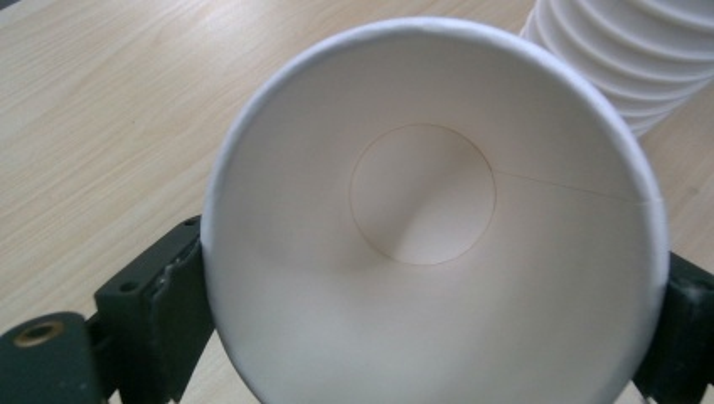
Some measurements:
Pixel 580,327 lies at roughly 2.9 inches from the camera.
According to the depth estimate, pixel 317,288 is 4.0 inches from the camera.
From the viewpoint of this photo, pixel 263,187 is 3.3 inches away.
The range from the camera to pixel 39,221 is 8.6 inches.
